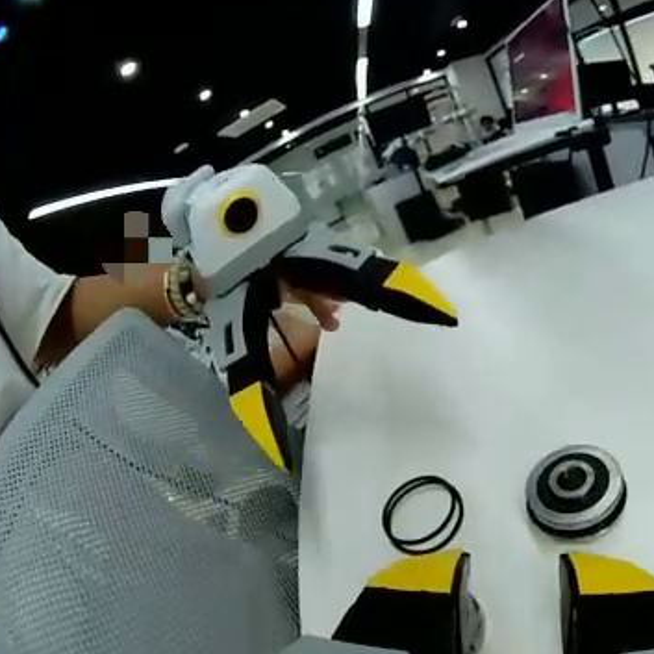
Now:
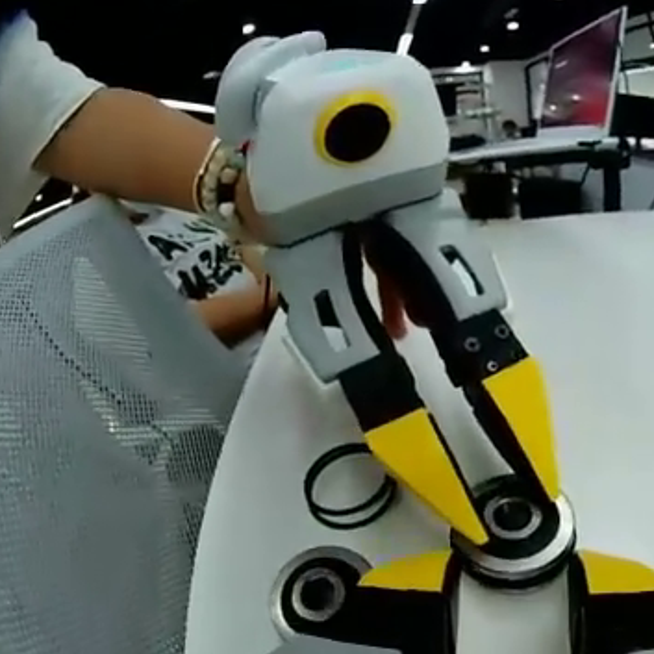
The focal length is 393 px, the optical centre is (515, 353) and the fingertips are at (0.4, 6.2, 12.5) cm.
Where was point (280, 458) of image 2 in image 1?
[357, 502]
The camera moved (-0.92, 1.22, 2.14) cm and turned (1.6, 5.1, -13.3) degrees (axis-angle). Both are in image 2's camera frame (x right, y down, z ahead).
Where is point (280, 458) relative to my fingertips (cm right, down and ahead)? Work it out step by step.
Same point in image 1: (357, 502)
Lens distortion: too large to triangulate
Depth by eye ≈ 17.1 cm
Right of the camera ≈ -12.0 cm
Down from the camera ≈ 5.4 cm
From the fingertips = (right, down, depth) − fingertips = (-12.0, 5.4, 17.1) − (0.4, 6.2, 12.5) = (-12.4, -0.8, 4.6) cm
Between the fingers? no
